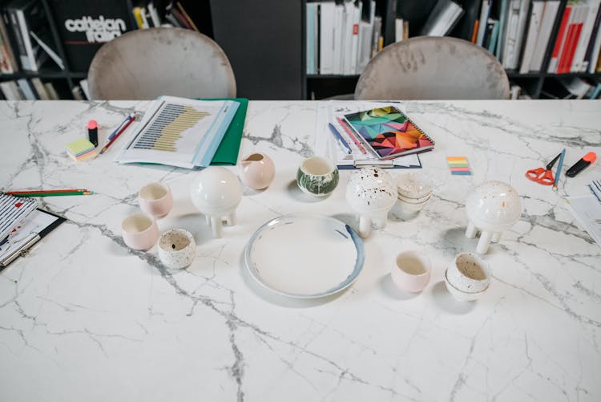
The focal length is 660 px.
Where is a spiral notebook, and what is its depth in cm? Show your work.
Location: (389, 132)
Opposite edges: (344, 117), (433, 147)
Apparent span = sqrt((433 - 344)**2 + (147 - 117)**2) = 94 px
True span ~ 24.1 cm
Depth = focal length * true span / apparent span = 660 * 24.1 / 94 = 169.2 cm
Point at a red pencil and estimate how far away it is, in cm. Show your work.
Location: (46, 191)
Opposite edges: (6, 192), (88, 190)
Apparent span = sqrt((88 - 6)**2 + (192 - 190)**2) = 82 px
True span ~ 19.2 cm
Depth = focal length * true span / apparent span = 660 * 19.2 / 82 = 154.5 cm
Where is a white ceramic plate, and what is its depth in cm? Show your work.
Location: (305, 255)
Opposite edges: (246, 255), (363, 257)
Apparent span = sqrt((363 - 246)**2 + (257 - 255)**2) = 117 px
True span ~ 24.2 cm
Depth = focal length * true span / apparent span = 660 * 24.2 / 117 = 136.5 cm
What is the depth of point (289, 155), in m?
1.65
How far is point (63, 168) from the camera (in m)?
1.62
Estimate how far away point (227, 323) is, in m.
1.25
